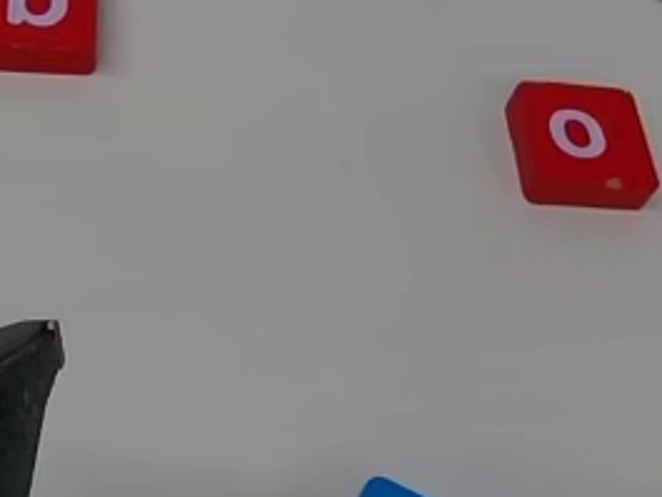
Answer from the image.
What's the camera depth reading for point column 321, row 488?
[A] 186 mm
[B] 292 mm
A
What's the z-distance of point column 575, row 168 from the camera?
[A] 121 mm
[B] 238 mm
B
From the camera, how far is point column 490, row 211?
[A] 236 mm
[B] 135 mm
A
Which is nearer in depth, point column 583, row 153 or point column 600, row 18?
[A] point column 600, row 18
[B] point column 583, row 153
B
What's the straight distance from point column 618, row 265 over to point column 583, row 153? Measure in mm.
29 mm
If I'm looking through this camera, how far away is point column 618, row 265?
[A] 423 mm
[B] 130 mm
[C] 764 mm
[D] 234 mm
D
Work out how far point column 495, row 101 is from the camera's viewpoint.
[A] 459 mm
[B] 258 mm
B
